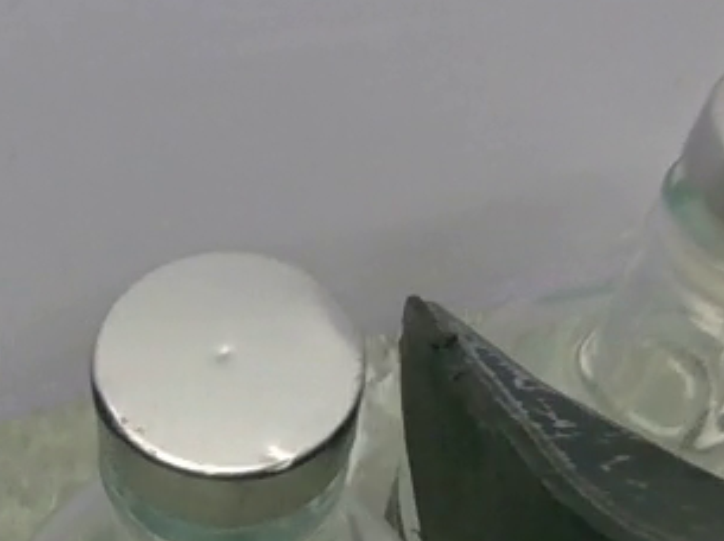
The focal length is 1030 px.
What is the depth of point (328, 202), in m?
0.361
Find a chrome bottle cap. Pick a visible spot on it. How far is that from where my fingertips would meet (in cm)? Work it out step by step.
Where the fingertips would meet: pixel (195, 319), depth ≈ 14.9 cm
Chrome bottle cap: pixel (229, 359), depth ≈ 12.2 cm
Ahead = object depth - fingertip depth = 12.2 - 14.9 = -2.7 cm
Right of the fingertips ≈ 0.5 cm
Down from the fingertips ≈ 0.2 cm
Straight-line distance = sqrt(ahead^2 + right^2 + down^2) = sqrt((-2.7)^2 + 0.5^2 + 0.2^2) = 2.8 cm
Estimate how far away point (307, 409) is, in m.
0.118
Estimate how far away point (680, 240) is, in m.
0.170
